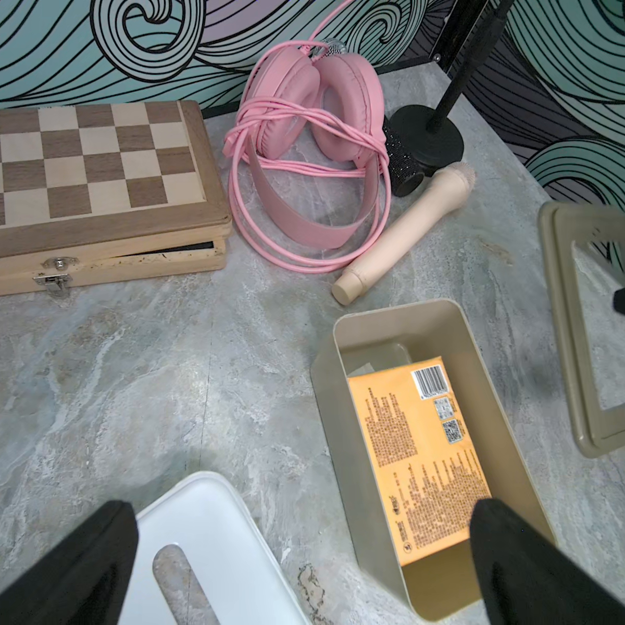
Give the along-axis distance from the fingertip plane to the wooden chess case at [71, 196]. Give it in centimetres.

Close to 24.2 centimetres.

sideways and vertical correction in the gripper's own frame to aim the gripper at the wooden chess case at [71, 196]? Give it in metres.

Move 0.193 metres to the left and 0.041 metres up.

